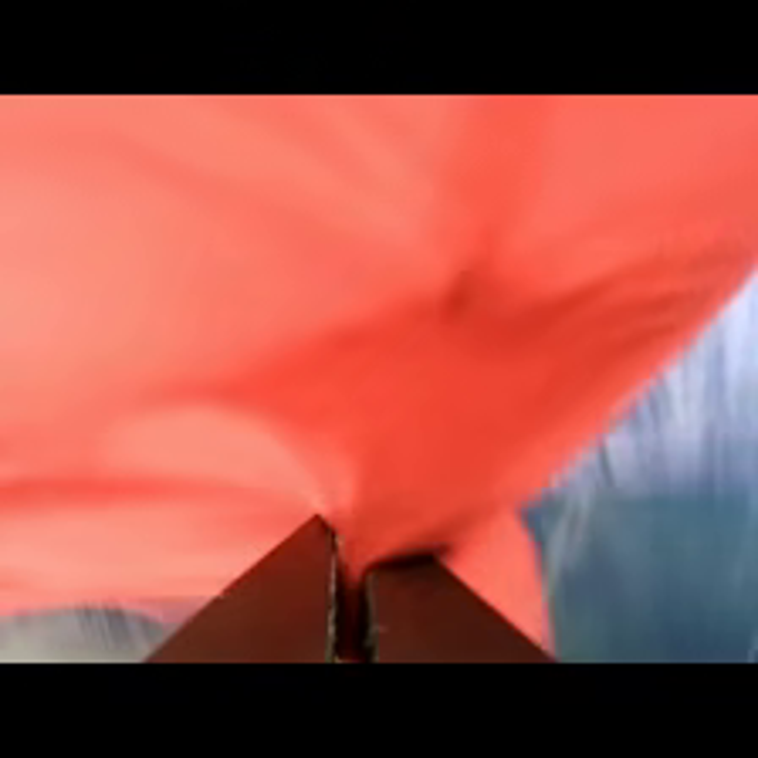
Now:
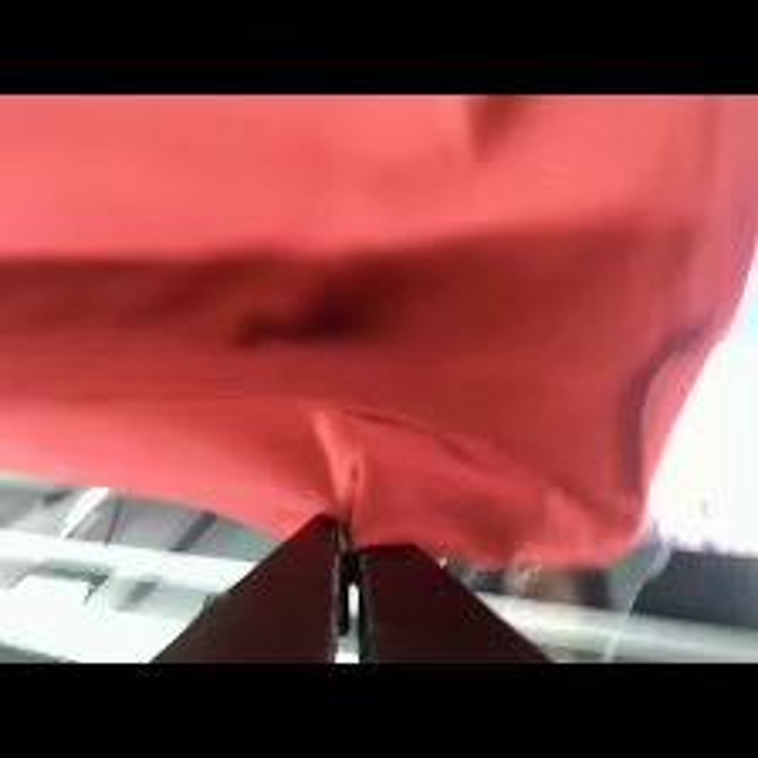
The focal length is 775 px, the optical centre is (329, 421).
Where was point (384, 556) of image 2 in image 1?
on the gripper
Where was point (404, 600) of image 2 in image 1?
on the gripper
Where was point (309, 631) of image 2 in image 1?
on the gripper
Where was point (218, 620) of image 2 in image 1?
on the gripper
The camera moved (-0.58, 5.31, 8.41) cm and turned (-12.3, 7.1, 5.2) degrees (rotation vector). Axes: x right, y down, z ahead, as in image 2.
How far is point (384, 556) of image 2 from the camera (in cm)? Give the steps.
In image 1: it moves with the camera, so can't triangulate
Estimated depth ~ 13.5 cm
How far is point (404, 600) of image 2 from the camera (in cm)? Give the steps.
In image 1: it moves with the camera, so can't triangulate
Estimated depth ~ 11.6 cm
